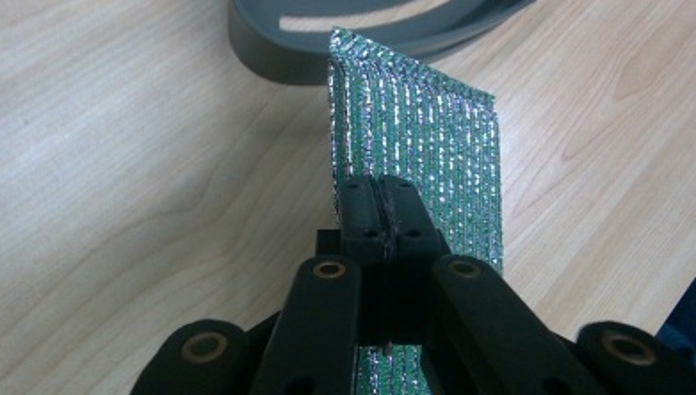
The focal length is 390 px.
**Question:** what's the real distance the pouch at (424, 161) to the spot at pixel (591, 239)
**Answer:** approximately 151 mm

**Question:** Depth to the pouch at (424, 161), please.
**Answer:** approximately 144 mm

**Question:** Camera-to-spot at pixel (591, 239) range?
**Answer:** approximately 232 mm

